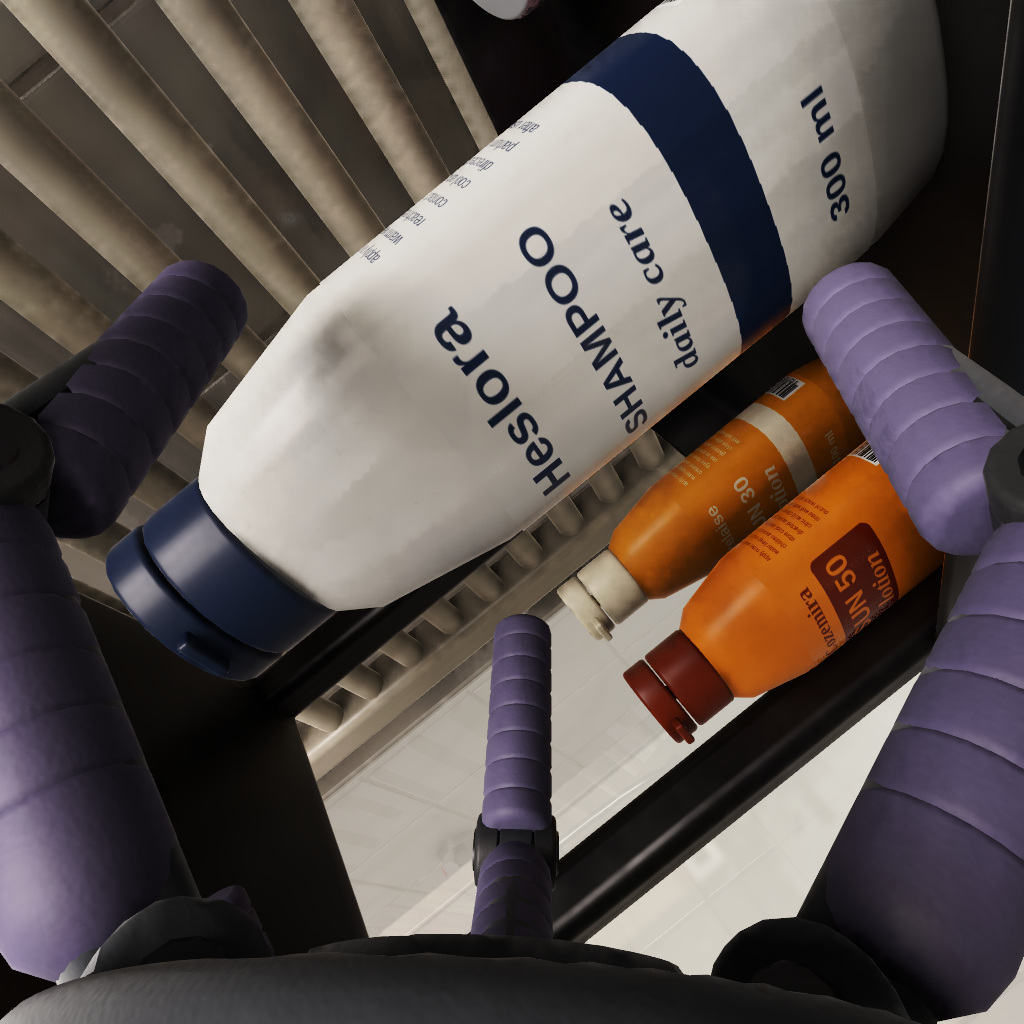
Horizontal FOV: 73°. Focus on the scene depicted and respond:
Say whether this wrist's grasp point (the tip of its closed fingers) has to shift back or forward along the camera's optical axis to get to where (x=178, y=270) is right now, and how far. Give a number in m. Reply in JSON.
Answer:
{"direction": "back", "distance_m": 0.027}

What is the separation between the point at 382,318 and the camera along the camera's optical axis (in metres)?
0.126

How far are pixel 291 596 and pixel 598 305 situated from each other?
87 mm

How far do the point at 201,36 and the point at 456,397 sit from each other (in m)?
0.202

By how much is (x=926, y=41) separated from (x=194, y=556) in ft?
0.581

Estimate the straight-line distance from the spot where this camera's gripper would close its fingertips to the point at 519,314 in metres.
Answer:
0.024

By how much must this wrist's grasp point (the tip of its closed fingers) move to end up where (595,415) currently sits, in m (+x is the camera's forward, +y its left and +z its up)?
(0.018, -0.016, 0.007)

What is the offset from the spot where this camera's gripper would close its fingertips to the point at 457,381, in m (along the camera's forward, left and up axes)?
(0.002, 0.012, 0.011)

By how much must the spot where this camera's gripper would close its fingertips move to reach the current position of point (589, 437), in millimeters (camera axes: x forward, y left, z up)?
(21, -15, 3)

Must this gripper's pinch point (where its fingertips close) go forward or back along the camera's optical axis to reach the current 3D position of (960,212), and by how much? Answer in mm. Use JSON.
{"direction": "forward", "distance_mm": 35}

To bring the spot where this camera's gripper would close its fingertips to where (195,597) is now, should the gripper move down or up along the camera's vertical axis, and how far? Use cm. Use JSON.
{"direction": "down", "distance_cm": 3.1}

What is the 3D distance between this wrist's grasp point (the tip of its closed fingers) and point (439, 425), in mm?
17

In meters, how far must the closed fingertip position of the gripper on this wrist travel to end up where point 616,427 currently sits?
0.032

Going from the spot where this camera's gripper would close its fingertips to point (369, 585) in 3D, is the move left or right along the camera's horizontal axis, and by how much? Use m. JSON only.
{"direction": "left", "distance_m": 0.033}

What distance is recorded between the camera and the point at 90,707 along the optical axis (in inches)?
2.38

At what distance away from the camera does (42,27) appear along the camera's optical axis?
0.218 meters

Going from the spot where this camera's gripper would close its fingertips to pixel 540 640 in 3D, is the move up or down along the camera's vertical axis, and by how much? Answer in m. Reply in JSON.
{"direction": "down", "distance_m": 0.043}

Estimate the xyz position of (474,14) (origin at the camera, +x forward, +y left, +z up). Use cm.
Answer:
(24.4, 1.3, 17.6)

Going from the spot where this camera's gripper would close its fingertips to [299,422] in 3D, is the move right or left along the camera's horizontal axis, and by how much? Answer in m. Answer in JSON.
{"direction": "left", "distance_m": 0.042}

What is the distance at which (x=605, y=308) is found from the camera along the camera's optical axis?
5.32 inches
